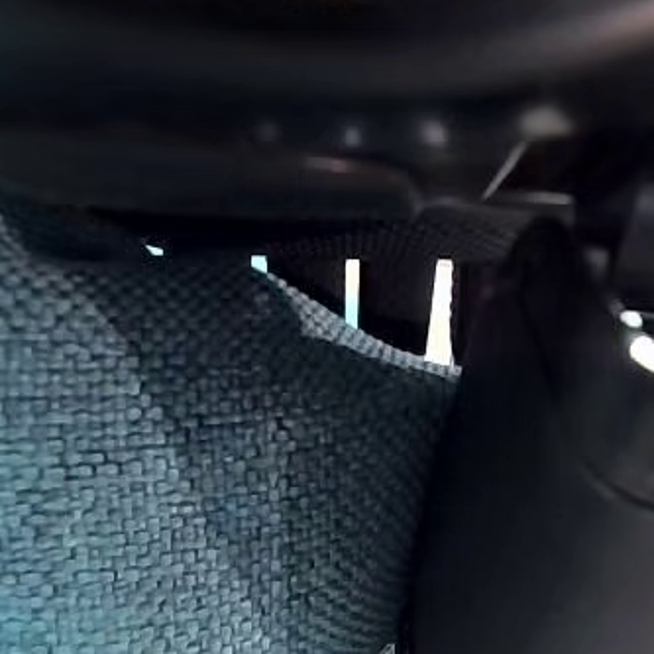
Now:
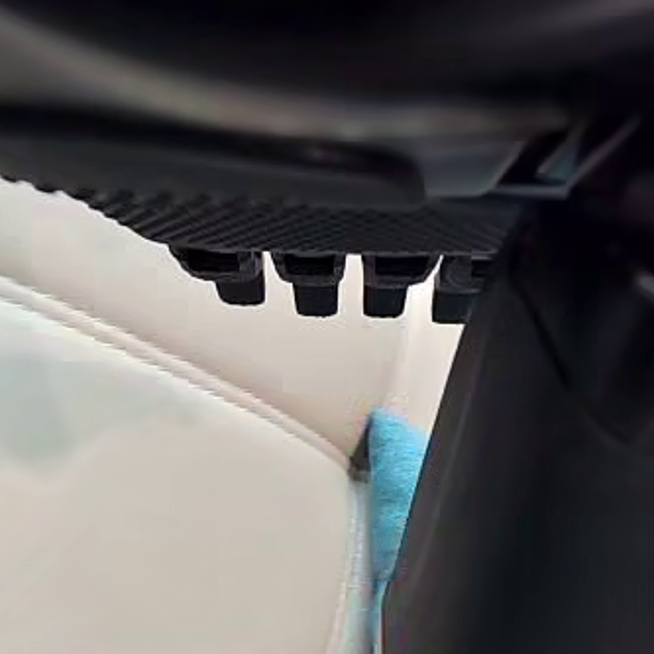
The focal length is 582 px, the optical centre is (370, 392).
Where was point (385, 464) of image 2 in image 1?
hidden
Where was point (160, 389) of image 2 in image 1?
hidden
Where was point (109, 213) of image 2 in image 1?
on the gripper
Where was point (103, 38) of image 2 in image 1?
on the gripper
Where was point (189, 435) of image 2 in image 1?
hidden
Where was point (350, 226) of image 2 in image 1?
on the gripper
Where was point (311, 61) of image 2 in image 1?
on the gripper
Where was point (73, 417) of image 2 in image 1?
out of view
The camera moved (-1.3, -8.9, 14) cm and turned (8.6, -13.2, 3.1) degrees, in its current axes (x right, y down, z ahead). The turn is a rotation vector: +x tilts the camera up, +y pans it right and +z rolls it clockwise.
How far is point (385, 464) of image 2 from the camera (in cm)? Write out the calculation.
Same point in image 1: hidden, so can't triangulate
Depth by eye ≈ 39.2 cm
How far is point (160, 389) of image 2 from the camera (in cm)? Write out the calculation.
Same point in image 1: hidden, so can't triangulate
Depth by eye ≈ 29.5 cm
